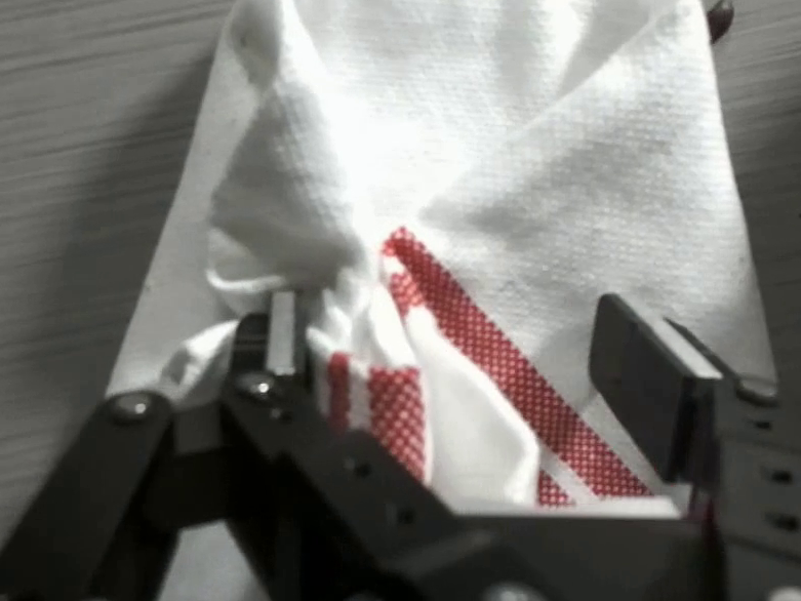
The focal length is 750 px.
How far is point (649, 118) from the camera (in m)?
0.158
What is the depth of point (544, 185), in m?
0.161
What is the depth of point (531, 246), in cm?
16.4
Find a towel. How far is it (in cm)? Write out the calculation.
Location: (457, 173)
Edge pixels: (197, 122), (759, 299)
Apparent span = √((759 − 197)² + (299 − 122)²) = 589 px
Real span ≈ 13.2 cm
Distance from the camera = focal length × real span / apparent span = 750 × 13.2 / 589 = 16.8 cm
